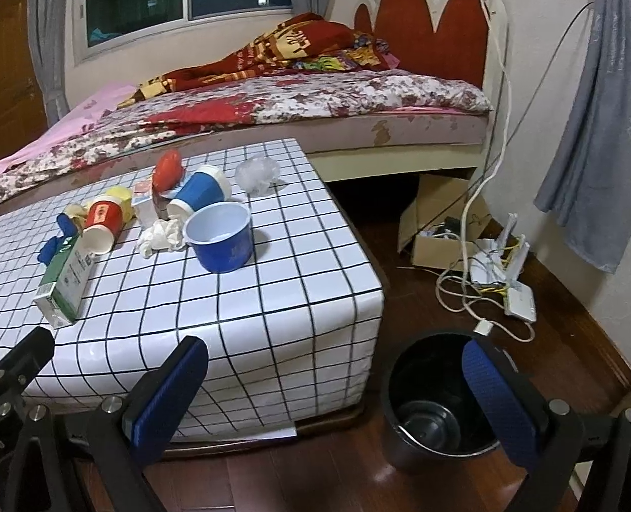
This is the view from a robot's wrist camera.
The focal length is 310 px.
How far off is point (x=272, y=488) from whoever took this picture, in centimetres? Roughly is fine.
49 centimetres

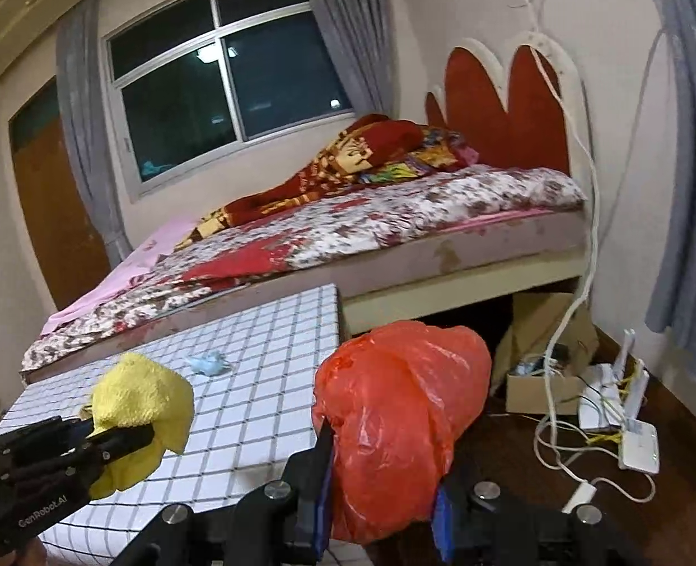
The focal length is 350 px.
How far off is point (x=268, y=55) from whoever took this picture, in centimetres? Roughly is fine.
189 centimetres

